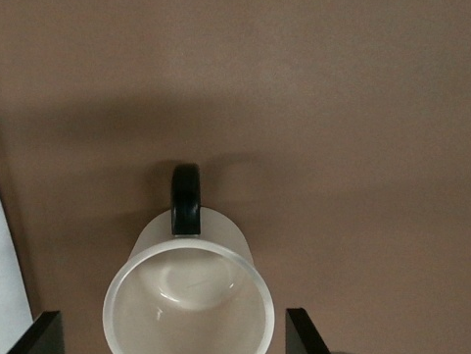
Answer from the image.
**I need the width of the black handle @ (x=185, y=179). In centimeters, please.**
1.6

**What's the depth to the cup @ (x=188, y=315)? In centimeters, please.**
29.0

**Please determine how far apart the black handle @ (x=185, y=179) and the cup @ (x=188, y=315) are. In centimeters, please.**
12.4

